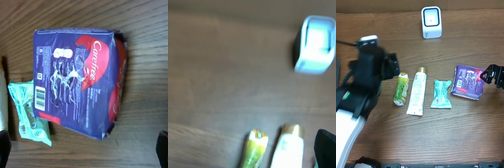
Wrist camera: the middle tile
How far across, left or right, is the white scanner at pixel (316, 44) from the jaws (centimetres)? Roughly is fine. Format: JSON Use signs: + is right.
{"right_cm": 22}
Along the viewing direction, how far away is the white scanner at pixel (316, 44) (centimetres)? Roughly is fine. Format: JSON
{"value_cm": 41}
